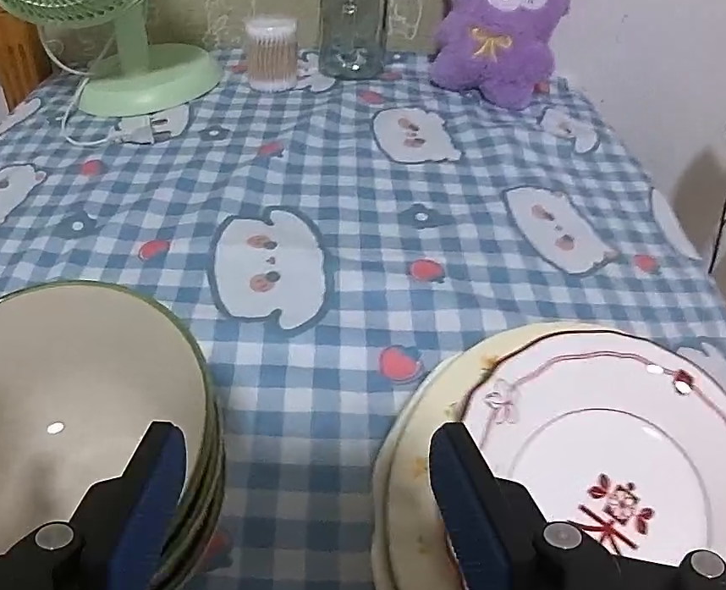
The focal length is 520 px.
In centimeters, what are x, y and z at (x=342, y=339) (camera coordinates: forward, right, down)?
(29.9, -1.2, 2.5)

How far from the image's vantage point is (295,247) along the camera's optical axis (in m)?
0.35

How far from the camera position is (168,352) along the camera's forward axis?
0.17 m

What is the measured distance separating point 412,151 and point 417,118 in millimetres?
67

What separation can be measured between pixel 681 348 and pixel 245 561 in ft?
1.01

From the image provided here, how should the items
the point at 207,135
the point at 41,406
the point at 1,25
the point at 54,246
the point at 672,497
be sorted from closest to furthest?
the point at 41,406 → the point at 672,497 → the point at 54,246 → the point at 207,135 → the point at 1,25

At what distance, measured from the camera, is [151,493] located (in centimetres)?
8.6

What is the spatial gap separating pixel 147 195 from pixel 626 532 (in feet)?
1.27

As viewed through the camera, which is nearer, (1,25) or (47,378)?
(47,378)

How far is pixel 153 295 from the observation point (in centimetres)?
30.9

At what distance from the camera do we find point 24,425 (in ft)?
0.56

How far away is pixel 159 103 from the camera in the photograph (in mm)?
481

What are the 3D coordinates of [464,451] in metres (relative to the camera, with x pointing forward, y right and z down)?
(0.103, 0.021, 0.032)

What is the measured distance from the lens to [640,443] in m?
0.23

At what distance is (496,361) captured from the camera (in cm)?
24.3

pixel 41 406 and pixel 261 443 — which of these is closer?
pixel 41 406

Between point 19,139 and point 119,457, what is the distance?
430 millimetres

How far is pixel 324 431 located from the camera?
0.26 m

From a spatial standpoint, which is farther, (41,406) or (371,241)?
(371,241)

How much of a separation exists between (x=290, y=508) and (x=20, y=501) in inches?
4.76

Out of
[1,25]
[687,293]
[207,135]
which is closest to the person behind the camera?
[687,293]

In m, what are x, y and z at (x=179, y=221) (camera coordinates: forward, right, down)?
(0.360, -0.132, -0.054)

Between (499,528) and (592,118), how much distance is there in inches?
23.16
